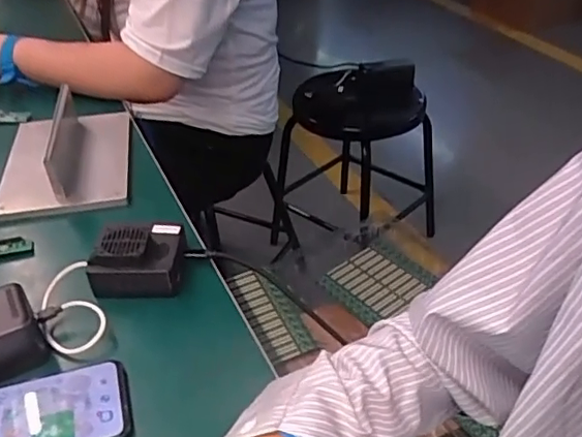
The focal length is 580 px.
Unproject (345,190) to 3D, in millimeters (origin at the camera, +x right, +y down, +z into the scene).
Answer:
(160, -81, 1700)

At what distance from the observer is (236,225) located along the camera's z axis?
4.960 ft

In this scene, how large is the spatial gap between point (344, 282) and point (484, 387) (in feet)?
2.043

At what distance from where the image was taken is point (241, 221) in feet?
4.928

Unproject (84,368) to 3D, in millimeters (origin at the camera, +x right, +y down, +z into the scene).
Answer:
(-160, 116, 443)

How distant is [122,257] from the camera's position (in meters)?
0.494

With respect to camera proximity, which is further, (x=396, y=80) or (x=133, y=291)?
(x=396, y=80)

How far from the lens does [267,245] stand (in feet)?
5.134

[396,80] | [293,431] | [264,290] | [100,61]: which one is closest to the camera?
[293,431]

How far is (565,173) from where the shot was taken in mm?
310

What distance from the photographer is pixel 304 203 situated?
1.686 meters

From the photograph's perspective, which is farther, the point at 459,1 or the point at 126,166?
the point at 459,1

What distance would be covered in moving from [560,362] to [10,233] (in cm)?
52.1

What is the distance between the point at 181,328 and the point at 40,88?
494 mm

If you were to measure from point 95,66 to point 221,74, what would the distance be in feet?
0.678

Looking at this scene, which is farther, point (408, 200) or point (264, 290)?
point (408, 200)

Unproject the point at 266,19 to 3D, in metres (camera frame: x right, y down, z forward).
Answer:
(-0.039, -0.313, 0.927)

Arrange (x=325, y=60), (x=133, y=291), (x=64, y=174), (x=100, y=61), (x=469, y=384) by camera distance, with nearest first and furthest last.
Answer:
1. (x=469, y=384)
2. (x=133, y=291)
3. (x=64, y=174)
4. (x=100, y=61)
5. (x=325, y=60)

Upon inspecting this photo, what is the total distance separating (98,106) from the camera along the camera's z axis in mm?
763

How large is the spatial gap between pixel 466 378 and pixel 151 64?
592 mm

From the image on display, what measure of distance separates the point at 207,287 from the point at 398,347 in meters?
0.201

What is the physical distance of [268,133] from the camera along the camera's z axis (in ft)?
3.430

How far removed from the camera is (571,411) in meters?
0.302
